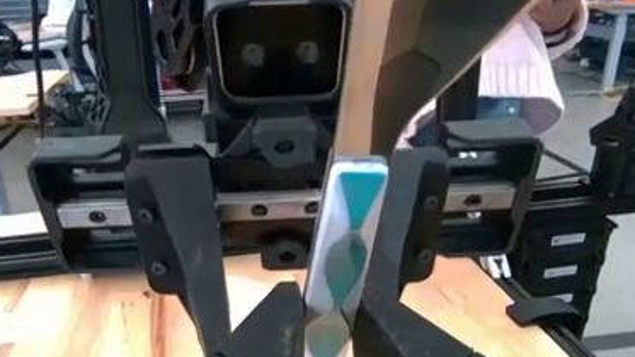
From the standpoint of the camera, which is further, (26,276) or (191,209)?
(26,276)

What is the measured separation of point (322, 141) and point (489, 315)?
14.41 inches

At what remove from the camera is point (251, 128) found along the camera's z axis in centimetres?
19.7

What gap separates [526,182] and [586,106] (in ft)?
14.141

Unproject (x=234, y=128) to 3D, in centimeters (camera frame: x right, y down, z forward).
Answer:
(-3.1, -1.8, 20.4)

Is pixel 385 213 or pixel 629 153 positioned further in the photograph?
pixel 629 153

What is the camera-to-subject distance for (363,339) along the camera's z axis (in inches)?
3.64

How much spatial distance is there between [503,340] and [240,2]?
1.302ft

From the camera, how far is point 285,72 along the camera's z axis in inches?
7.73

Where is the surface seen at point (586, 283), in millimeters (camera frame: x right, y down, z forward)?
(337, 133, 707)

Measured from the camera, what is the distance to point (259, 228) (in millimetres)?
215

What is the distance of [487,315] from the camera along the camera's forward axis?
0.504 metres

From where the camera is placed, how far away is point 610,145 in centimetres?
69.2

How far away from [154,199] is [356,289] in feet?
0.337

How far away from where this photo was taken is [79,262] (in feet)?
0.691

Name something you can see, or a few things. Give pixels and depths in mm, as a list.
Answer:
- stick (326, 334): 99 mm

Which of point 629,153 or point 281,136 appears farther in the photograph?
point 629,153

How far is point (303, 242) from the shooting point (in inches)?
8.63
